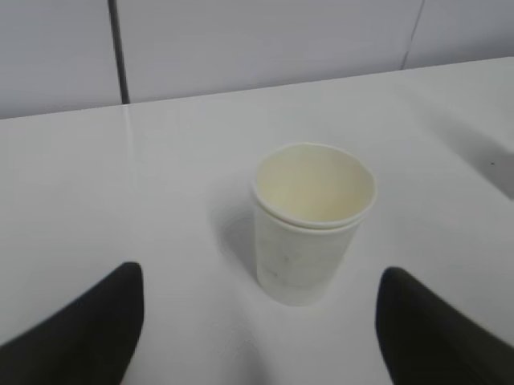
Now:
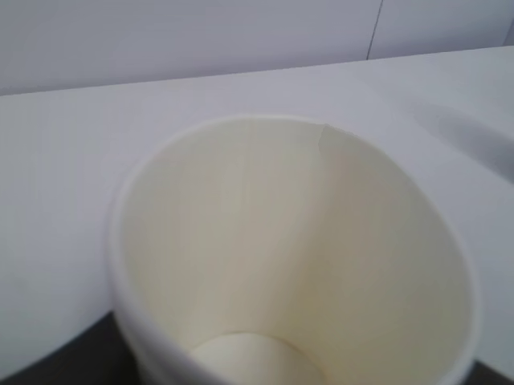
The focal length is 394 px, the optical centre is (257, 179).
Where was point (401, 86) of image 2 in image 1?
[421, 94]
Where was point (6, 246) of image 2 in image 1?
[176, 190]
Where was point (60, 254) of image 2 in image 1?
[202, 196]
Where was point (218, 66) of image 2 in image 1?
[283, 78]
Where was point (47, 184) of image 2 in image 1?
[188, 159]
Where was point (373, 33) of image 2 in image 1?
[407, 48]
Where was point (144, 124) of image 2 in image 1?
[236, 124]
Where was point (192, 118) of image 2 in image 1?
[265, 120]
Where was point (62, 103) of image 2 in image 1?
[186, 109]
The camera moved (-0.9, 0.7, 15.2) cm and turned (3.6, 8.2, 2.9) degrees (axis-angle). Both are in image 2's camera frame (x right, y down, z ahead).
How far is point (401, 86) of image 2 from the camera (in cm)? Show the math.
In image 1: (421, 94)
Lens distortion: small
Corrected for the turn = (421, 94) rotated by (-3.6, -8.2, -2.9) degrees = (353, 117)
Disparity in x = 353 - 401 = -48 px
Pixels from centre = 353 - 257 = 96 px
Depth = (focal length * move right - pixels from centre * move ahead) / disparity = (394 * (-0.9) - 96 * 15.2) / (-48) = (-354.6 - 1459.2) / (-48) = -1813.8 / (-48) = 37.8 cm
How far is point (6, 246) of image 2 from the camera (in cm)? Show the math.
In image 1: (176, 190)
Lens distortion: small
Corrected for the turn = (176, 190) rotated by (-3.6, -8.2, -2.9) degrees = (116, 222)
Disparity in x = 116 - 6 = 110 px
Pixels from centre = 116 - 257 = -141 px
Depth = (focal length * move right - pixels from centre * move ahead) / disparity = (394 * (-0.9) - (-141) * 15.2) / 110 = (-354.6 - (-2143.2)) / 110 = 1788.6 / 110 = 16.3 cm
